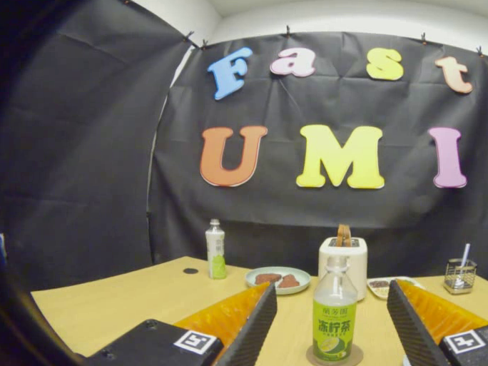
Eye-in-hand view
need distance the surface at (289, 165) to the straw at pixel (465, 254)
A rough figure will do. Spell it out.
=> Seven hundred seventeen millimetres.
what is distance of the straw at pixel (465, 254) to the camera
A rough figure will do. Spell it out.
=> Three hundred seventy-nine millimetres.
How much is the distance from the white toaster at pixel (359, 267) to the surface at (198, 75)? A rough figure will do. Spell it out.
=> One thousand two hundred seventy-five millimetres.
